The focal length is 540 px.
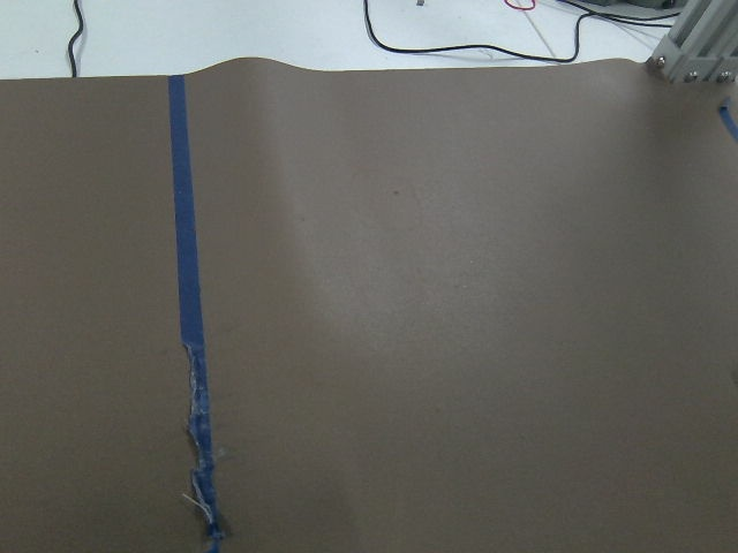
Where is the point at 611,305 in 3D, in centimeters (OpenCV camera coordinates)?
(13.3, 1.4, 29.5)

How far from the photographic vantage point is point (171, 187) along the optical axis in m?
0.297

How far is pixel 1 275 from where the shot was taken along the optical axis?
0.254 m

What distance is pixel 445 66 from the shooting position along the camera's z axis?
22.83 inches

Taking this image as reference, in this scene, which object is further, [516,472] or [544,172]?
[544,172]

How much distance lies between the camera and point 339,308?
0.886ft

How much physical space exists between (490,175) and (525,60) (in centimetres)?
34.2

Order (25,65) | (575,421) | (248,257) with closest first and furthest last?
1. (575,421)
2. (248,257)
3. (25,65)

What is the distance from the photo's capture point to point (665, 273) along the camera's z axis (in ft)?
1.028

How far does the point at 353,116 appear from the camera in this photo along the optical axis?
0.351 m

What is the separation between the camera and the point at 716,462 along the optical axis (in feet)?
0.824

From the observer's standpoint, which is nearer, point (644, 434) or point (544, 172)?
point (644, 434)

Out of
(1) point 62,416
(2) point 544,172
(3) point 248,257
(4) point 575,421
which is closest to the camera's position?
(1) point 62,416

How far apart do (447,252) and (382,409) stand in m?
0.100

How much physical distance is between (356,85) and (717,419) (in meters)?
0.291

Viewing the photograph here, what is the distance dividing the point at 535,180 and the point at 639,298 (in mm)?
96

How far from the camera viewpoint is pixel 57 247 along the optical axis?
10.51 inches

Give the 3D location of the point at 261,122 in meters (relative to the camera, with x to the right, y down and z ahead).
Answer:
(-0.068, -0.098, 0.335)

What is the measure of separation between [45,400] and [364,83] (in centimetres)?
27.2

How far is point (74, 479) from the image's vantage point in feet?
0.690

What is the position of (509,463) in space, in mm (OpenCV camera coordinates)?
(62, 82, 238)

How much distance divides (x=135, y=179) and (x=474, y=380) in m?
0.212
